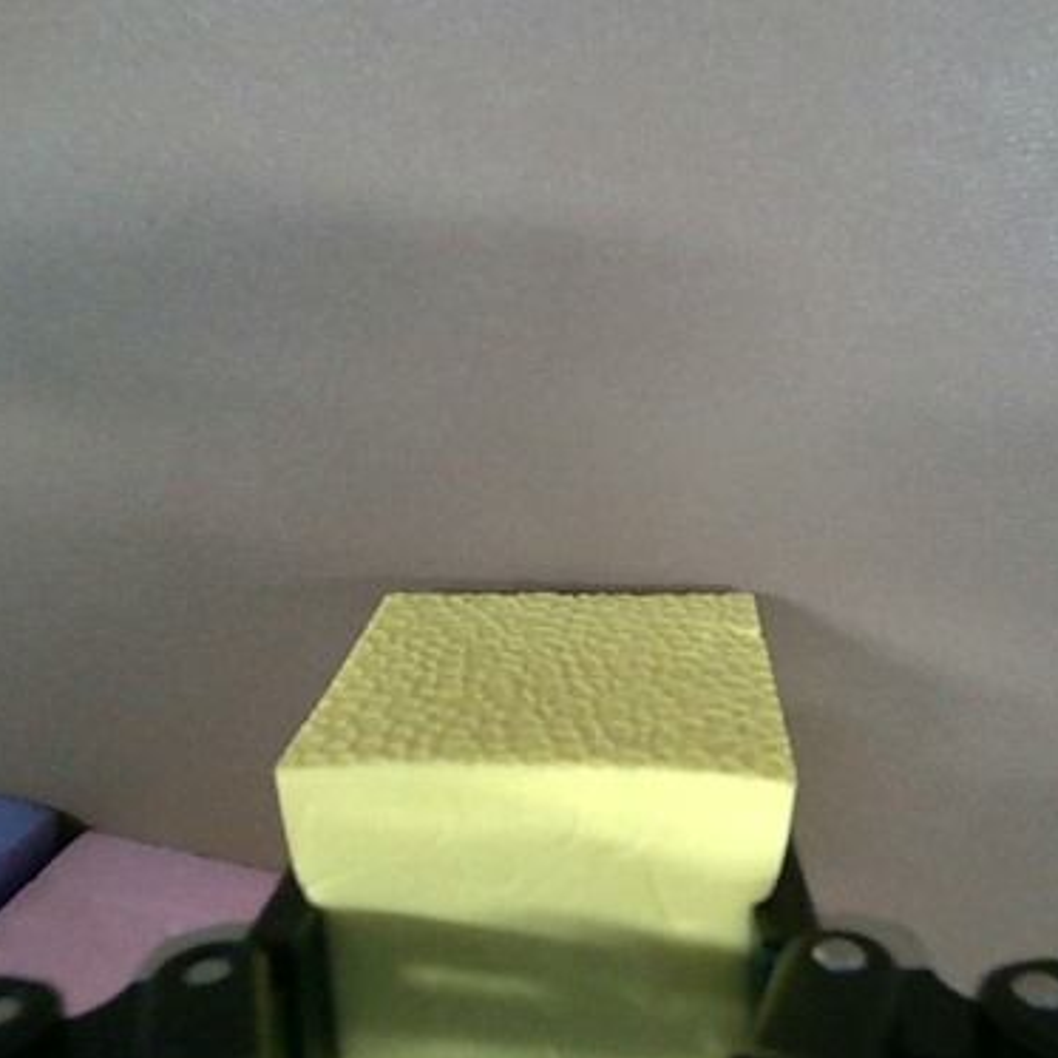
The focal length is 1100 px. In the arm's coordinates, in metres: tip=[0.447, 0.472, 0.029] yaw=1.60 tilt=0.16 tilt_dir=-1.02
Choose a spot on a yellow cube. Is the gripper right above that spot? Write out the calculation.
Yellow cube: at (543, 860)
Where the gripper would land: (553, 852)
Error right in the picture ≈ 0.006 m
Error up in the picture ≈ 0.019 m
Picture right, in the arm's axes = (cos(yaw), sin(yaw)) = (cos(1.60), sin(1.60)) = (-0.029, 1.000)
Picture up, in the arm's axes = (-sin(yaw), cos(yaw)) = (-1.000, -0.029)
Move = error right · picture right + error up · picture up = 0.006 · (-0.029, 1.000) + 0.019 · (-1.000, -0.029) = (-0.019, 0.005) m
New position = tip + move = (0.447, 0.472) + (-0.019, 0.005) = (0.428, 0.477) m
Length of the move = √((-0.019)² + 0.005²) = 0.01965 m
Lined up (within 0.02 m)? 0.01965 < 0.02, so yes
